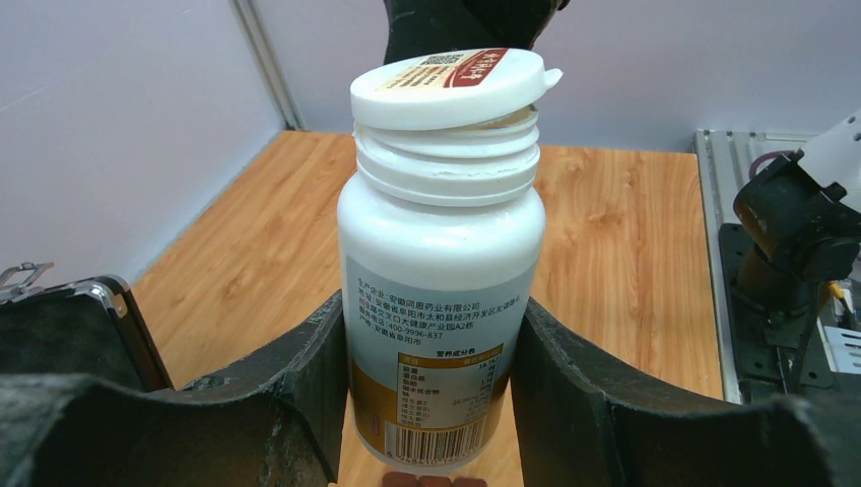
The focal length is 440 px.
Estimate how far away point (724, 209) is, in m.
0.540
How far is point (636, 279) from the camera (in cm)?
48.4
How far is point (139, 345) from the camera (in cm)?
29.7
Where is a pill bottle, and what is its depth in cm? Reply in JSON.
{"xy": [441, 208], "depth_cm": 8.4}
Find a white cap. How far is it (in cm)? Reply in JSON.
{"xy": [458, 88], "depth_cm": 7.3}
